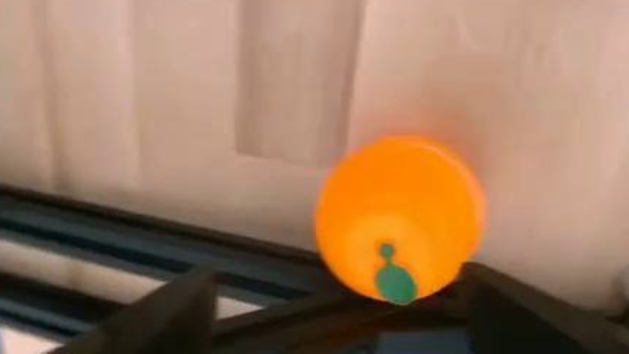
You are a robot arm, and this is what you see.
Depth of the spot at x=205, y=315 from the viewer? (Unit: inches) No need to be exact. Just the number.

4

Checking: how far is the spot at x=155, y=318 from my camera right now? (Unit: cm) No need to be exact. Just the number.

7

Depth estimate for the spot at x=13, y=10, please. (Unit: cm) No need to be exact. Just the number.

19

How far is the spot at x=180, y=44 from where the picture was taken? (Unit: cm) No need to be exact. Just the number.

18

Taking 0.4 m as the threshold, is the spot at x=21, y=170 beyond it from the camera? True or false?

false

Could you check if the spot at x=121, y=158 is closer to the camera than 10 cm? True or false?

false

